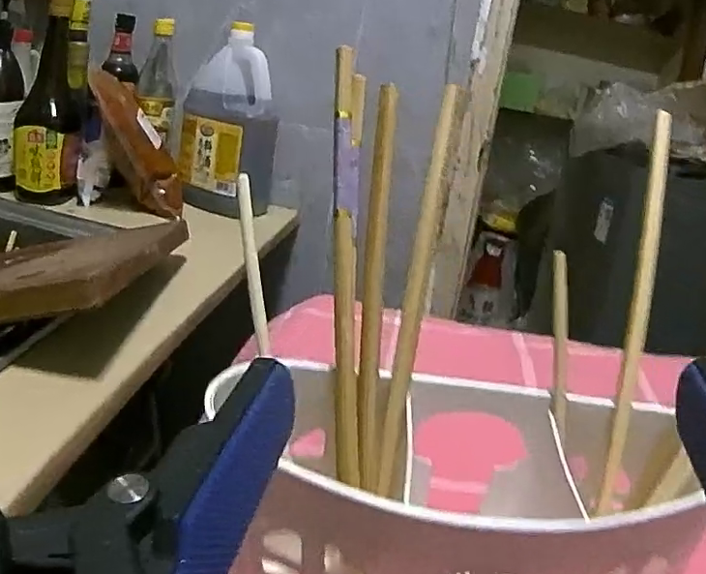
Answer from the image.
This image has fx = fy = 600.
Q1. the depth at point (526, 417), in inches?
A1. The depth is 8.7 in.

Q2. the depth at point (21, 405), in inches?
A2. The depth is 13.6 in.

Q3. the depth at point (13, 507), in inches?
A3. The depth is 10.6 in.

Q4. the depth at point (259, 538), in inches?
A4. The depth is 7.2 in.

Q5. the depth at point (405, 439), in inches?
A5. The depth is 7.9 in.

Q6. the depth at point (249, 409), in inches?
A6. The depth is 4.0 in.

